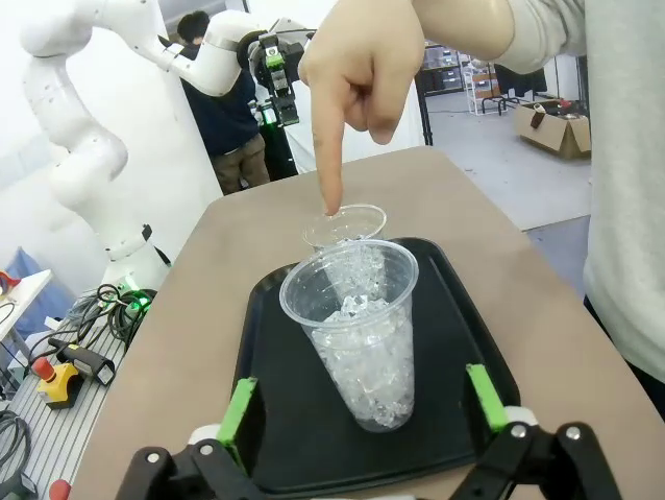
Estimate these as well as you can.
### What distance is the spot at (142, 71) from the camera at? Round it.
around 153 centimetres

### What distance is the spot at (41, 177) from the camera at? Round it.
around 176 centimetres

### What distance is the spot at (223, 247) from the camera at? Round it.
around 70 centimetres

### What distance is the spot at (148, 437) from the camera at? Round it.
around 34 centimetres

